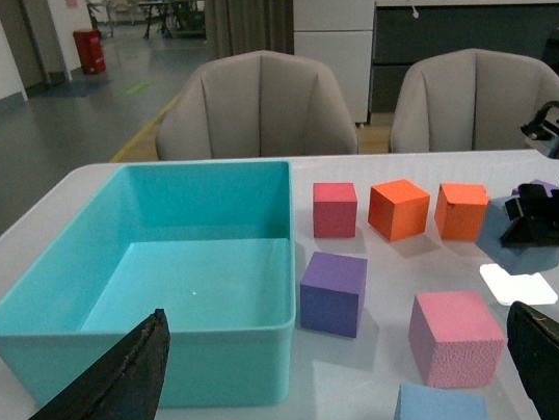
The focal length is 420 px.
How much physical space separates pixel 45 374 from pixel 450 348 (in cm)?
32.5

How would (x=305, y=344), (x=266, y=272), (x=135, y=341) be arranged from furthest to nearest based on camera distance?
(x=266, y=272) > (x=305, y=344) > (x=135, y=341)

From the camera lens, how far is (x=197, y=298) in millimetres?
486

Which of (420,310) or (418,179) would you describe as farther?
(418,179)

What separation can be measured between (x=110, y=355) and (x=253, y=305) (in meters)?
0.398

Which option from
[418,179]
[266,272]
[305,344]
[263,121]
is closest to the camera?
[305,344]

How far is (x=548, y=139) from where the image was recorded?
374 mm

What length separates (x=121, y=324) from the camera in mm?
452

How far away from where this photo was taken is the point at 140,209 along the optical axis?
0.604 metres

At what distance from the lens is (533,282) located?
488 millimetres

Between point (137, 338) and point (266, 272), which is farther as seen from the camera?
point (266, 272)

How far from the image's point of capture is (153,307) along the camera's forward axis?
1.560ft

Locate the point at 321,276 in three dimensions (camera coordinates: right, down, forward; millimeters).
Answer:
(42, 65, 409)

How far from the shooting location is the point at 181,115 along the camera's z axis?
994 millimetres

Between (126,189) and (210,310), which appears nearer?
(210,310)

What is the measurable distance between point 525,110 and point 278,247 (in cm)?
80.4

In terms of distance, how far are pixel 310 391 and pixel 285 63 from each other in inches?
33.15

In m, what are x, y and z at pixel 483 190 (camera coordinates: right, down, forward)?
(0.281, -0.026, 0.563)

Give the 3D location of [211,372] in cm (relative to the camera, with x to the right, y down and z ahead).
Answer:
(-5.4, 12.8, 32.5)

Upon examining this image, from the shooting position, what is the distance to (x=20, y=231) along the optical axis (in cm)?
64.9

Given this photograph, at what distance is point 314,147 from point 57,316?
721 mm

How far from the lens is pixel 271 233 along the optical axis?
599mm

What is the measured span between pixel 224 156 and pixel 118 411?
1014 millimetres
